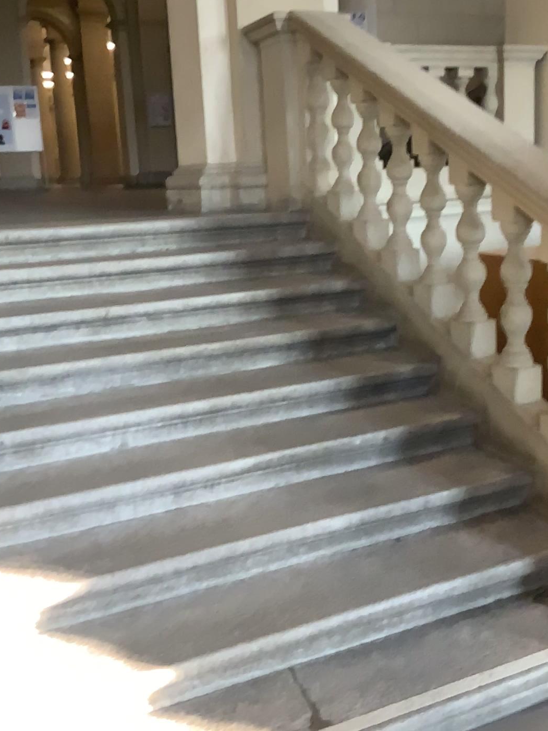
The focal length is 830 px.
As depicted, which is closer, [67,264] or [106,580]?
[106,580]

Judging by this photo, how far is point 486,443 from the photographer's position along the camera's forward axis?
327cm

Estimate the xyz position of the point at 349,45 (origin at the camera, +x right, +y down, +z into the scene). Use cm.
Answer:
(35, -148, 378)

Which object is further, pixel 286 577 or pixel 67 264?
pixel 67 264

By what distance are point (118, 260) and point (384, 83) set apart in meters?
1.46

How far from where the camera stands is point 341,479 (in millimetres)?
3009

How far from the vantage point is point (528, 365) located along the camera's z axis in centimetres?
304

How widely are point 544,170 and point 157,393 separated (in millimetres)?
1647

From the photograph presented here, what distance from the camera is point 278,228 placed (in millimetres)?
4406

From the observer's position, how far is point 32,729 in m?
2.16

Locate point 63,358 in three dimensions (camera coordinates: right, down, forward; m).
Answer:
(-0.83, -0.03, 3.33)

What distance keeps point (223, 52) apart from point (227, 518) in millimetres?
3108

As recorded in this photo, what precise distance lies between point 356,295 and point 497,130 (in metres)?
1.14

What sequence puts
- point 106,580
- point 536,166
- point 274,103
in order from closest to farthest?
point 106,580, point 536,166, point 274,103

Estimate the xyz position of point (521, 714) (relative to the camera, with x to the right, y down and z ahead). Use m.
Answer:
(0.71, 0.99, 2.43)

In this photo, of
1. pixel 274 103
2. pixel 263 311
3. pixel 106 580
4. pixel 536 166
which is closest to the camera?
pixel 106 580

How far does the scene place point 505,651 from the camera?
2469 mm

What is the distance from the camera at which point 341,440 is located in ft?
10.4

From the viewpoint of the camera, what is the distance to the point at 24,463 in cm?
285

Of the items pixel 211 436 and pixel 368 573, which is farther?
pixel 211 436

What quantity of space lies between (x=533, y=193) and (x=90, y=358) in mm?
1799

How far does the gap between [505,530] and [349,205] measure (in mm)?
1927

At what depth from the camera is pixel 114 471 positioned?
2.88 m
